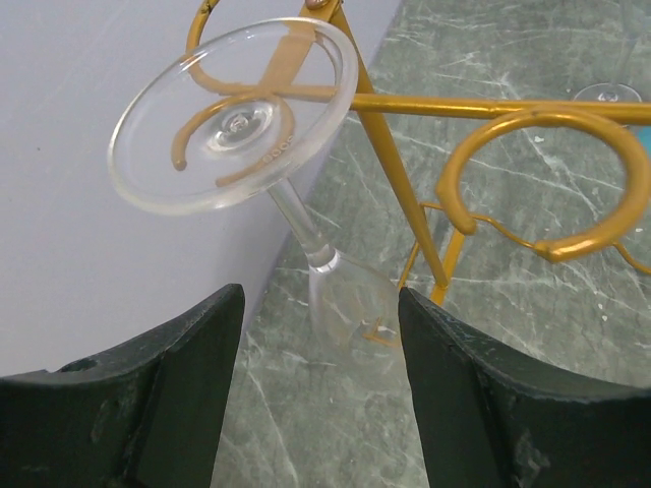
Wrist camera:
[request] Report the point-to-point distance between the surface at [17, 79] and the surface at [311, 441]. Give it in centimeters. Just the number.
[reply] 36.9
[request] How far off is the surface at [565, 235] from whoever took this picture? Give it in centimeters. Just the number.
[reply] 39.1
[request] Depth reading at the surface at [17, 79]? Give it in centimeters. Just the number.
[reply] 23.1
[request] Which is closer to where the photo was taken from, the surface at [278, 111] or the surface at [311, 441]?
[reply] surface at [278, 111]
